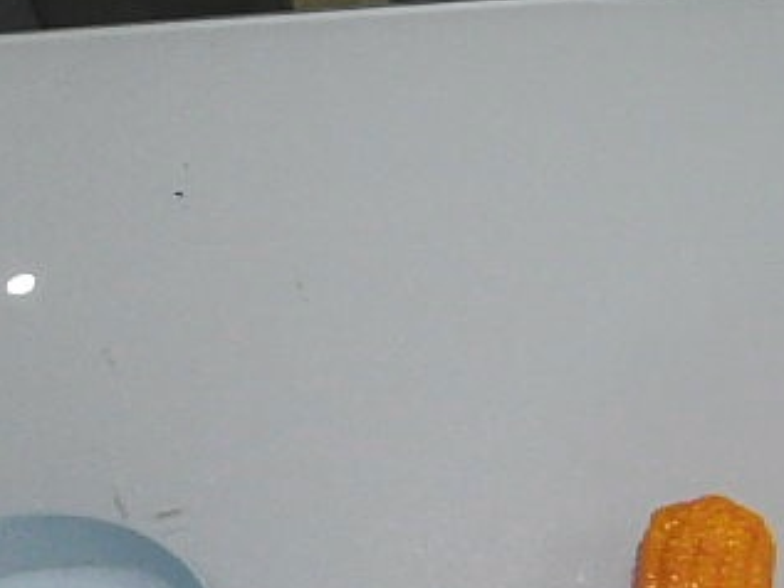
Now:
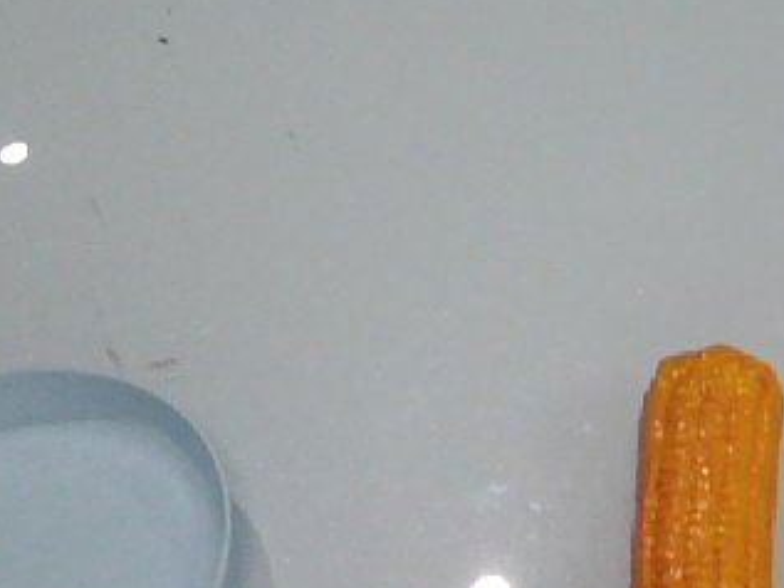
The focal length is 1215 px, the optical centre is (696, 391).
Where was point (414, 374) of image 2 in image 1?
[412, 520]
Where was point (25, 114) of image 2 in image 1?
[41, 267]
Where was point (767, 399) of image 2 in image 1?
[758, 549]
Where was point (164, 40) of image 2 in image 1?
[180, 194]
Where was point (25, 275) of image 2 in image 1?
[36, 426]
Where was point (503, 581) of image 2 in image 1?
out of view
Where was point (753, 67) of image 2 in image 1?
[746, 208]
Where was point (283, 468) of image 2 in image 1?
out of view
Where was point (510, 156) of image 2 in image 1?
[510, 299]
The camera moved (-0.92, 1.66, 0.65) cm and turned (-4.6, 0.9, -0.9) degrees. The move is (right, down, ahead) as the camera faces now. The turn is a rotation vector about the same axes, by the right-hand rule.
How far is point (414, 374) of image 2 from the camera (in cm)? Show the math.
Same point in image 1: (412, 520)
Lens distortion: small
With the camera's turn undone = (412, 520) rotated by (4.6, -0.9, 0.9) degrees = (392, 418)
Parallax in y = 418 − 374 = 44 px
Pixels from centre = 418 − 391 = 27 px
Depth = (focal length × move down − pixels from centre × move ahead) / parallax = (1215 × 1.66 − 27 × 0.65) / 44 = (2016.9 − 17.55) / 44 = 1999.35 / 44 = 45.4 cm
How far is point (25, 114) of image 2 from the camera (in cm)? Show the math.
Same point in image 1: (41, 267)
Lens distortion: too large to triangulate
Estimated depth ≈ 56.9 cm
